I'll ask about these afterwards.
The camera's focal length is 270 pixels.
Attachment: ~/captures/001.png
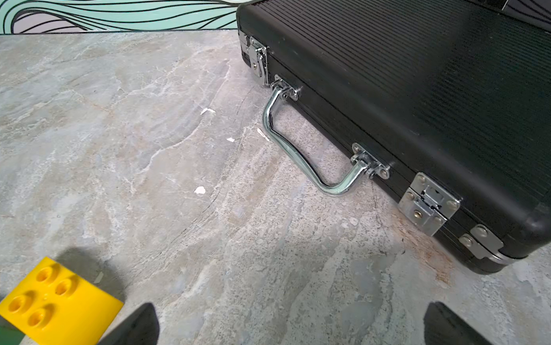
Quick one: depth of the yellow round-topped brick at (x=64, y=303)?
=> 15.8 centimetres.
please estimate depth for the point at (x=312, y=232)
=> 19.9 centimetres.
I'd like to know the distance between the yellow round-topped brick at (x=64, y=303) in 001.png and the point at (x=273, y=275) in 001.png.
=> 12.2 centimetres.
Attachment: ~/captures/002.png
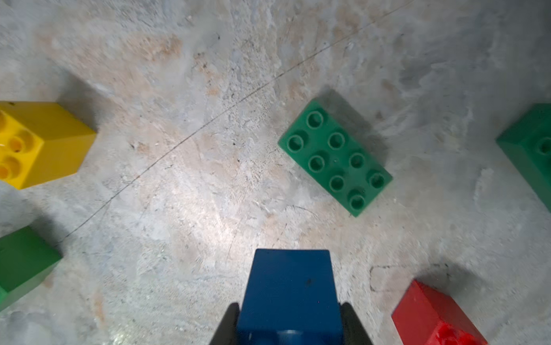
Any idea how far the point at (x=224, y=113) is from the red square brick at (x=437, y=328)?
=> 17.4 centimetres.
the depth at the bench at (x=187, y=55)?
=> 16.5 centimetres.
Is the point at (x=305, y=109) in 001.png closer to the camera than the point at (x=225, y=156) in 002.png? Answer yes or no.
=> No.
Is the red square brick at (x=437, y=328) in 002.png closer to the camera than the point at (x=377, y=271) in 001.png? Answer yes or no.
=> Yes.
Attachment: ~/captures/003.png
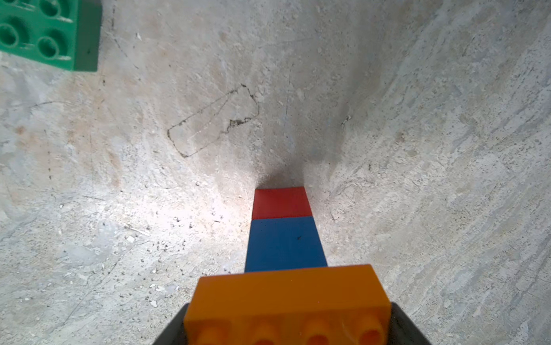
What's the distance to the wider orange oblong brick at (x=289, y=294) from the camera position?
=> 8.6 centimetres.
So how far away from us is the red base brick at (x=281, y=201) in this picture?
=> 15.5 centimetres.
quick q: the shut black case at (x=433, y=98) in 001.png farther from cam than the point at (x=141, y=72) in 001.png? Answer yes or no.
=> No.
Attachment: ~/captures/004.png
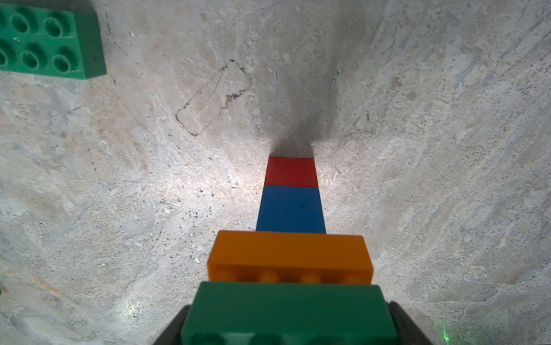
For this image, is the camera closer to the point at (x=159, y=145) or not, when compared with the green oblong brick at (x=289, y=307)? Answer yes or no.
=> No.
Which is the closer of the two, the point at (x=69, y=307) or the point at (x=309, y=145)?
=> The point at (x=309, y=145).
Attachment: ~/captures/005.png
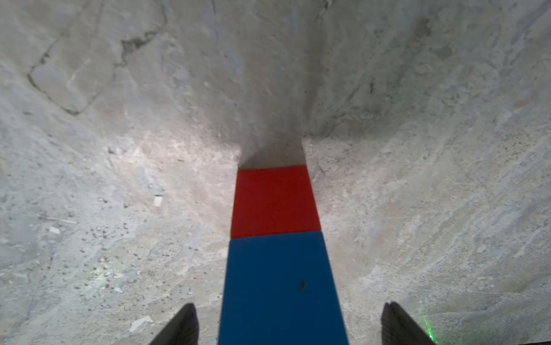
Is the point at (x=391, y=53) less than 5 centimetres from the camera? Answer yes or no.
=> No.
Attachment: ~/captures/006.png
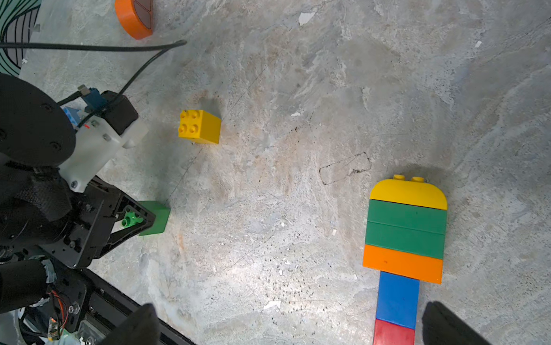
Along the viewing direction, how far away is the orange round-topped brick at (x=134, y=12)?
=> 39.0 centimetres.
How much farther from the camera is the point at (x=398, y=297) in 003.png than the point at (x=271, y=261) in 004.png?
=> 10.1 centimetres.
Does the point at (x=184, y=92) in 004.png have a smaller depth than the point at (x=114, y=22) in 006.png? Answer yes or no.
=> Yes.
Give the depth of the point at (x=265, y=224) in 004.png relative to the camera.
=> 12.8 centimetres.
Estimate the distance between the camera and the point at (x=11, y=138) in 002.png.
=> 13.8 centimetres.
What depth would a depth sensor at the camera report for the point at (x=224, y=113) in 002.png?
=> 17.1 centimetres.
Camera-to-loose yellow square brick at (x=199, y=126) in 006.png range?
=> 32.2 centimetres.
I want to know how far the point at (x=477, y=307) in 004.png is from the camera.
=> 24.3 centimetres.
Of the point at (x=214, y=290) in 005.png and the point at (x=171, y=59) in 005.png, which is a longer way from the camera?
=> The point at (x=214, y=290) in 005.png.
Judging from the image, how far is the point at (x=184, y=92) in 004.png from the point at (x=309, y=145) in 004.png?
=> 8.8 centimetres.
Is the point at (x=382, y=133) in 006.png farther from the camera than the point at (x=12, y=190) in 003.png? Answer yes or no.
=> Yes.
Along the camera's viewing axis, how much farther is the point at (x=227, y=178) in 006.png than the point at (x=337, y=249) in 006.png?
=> 5.7 centimetres.
